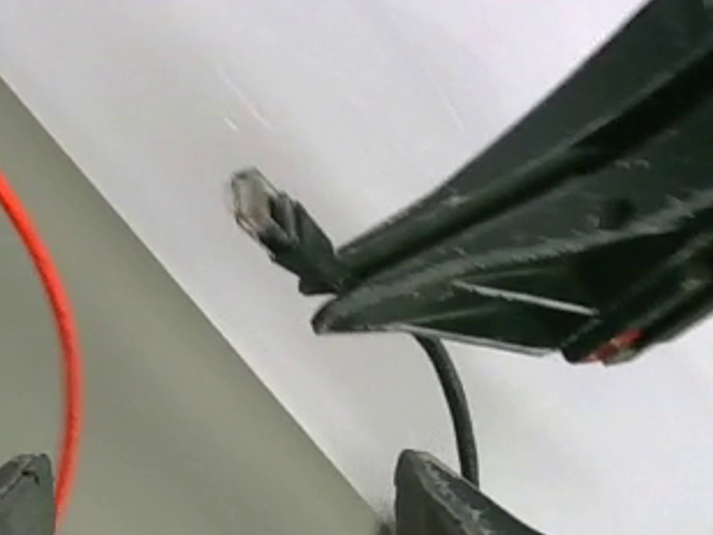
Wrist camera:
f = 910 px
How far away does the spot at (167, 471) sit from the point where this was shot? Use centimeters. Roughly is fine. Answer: That's 66cm.
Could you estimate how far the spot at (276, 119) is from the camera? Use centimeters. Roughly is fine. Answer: Close to 79cm.
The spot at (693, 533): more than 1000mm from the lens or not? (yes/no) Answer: No
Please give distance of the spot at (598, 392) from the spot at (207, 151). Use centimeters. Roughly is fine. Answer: Just about 40cm.
